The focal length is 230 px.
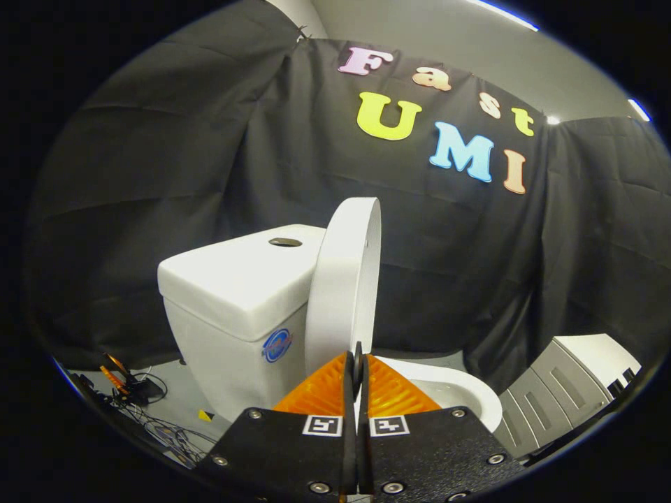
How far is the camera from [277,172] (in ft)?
3.198

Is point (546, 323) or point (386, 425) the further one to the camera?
point (546, 323)

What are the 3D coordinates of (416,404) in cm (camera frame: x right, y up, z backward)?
(3.4, -7.8, -7.5)

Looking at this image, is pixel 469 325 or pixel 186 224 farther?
pixel 469 325

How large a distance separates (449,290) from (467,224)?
1.276 feet

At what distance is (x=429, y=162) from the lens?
37.48 inches

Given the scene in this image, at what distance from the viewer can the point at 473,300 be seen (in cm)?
101.7

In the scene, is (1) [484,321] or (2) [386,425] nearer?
(2) [386,425]

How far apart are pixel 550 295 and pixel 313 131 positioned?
145.7cm

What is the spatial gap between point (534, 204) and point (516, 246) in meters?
0.326

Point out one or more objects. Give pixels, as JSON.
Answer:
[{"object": "tank", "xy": [233, 293]}]

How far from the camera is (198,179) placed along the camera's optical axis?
2.570 ft

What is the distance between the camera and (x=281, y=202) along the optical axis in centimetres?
99.7

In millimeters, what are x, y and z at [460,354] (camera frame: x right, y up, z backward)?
(684, -660, -1013)

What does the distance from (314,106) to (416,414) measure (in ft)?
4.163

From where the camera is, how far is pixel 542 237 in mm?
831

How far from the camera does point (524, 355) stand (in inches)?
29.67

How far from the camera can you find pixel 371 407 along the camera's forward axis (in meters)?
0.077
